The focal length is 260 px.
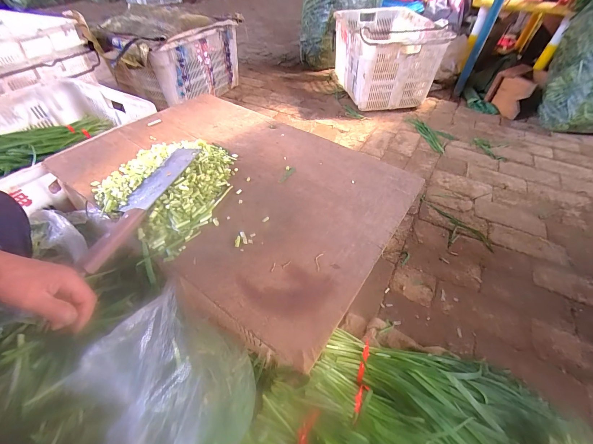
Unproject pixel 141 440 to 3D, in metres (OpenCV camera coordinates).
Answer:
(-0.181, 0.256, 0.310)

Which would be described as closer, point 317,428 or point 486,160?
point 317,428

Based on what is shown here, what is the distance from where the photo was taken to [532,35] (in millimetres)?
1906

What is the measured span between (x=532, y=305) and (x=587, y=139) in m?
1.140

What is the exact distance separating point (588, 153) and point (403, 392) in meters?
1.522

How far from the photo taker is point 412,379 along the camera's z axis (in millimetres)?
543

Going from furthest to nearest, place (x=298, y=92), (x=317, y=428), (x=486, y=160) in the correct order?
(x=298, y=92) → (x=486, y=160) → (x=317, y=428)

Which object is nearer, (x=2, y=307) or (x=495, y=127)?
(x=2, y=307)

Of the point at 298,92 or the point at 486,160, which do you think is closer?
the point at 486,160

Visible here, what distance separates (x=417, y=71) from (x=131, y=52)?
4.494 ft

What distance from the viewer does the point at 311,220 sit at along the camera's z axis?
476 millimetres

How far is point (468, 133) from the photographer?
1.347 metres

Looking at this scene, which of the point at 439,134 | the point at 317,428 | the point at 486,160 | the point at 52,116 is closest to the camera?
the point at 317,428

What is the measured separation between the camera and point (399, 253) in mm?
872

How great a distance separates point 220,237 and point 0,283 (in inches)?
10.48

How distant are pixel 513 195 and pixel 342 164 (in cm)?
91.3

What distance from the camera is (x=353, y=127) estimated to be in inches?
55.90

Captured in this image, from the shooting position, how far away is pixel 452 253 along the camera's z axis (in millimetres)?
878

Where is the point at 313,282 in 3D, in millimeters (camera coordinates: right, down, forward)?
(25, 88, 390)

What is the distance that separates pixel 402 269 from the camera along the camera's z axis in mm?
836

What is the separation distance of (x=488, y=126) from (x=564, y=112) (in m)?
0.311

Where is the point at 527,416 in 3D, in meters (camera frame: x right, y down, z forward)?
(0.459, 0.386, 0.525)

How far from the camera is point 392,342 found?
69.0cm
